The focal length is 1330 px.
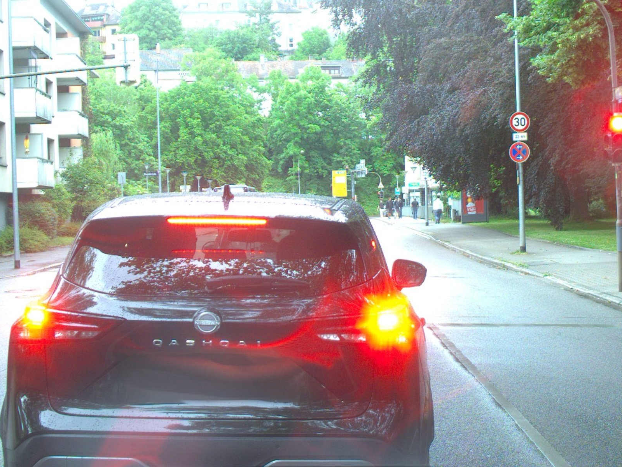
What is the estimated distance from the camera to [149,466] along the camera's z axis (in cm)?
514

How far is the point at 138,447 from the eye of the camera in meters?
5.13

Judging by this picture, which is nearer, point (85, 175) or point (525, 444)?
point (525, 444)

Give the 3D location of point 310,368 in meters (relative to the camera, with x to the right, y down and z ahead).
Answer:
(0.00, 0.52, 5.13)

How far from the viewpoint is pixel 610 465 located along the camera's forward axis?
815cm

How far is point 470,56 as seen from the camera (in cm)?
4855

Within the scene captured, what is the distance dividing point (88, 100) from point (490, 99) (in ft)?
83.2

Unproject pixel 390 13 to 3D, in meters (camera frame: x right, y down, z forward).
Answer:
(3.74, -10.25, 62.29)

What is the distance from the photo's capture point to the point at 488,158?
5668 centimetres

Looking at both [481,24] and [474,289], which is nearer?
[474,289]

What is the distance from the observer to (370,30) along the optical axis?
65.4 meters

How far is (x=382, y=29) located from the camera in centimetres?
6279

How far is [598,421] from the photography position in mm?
9826

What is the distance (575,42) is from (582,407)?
874 inches

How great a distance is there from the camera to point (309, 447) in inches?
201

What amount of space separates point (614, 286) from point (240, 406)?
20778 millimetres

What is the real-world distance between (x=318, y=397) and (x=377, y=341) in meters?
0.33

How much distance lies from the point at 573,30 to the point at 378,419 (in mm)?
29323

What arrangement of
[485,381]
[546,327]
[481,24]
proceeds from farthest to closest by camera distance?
[481,24] > [546,327] > [485,381]

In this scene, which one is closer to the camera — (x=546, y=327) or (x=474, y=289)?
(x=546, y=327)

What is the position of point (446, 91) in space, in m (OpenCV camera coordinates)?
(5.95, -6.17, 58.25)

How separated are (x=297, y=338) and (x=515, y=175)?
61517mm

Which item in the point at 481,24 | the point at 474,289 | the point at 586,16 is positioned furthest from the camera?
the point at 481,24
